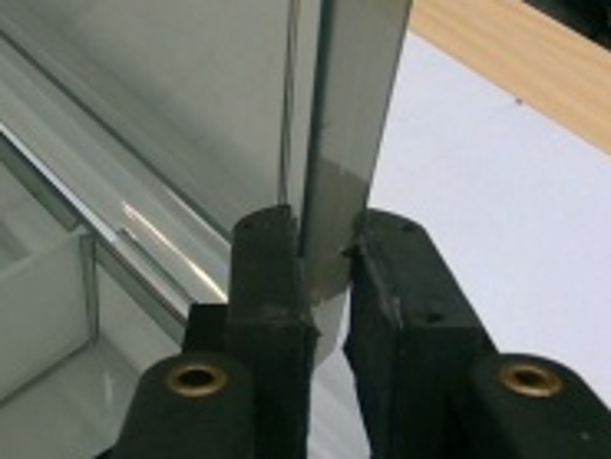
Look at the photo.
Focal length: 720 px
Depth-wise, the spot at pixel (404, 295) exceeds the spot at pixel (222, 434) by 21 millimetres.
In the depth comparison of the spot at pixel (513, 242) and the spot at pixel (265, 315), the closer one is the spot at pixel (265, 315).
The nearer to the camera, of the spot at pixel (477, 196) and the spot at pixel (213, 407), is the spot at pixel (213, 407).
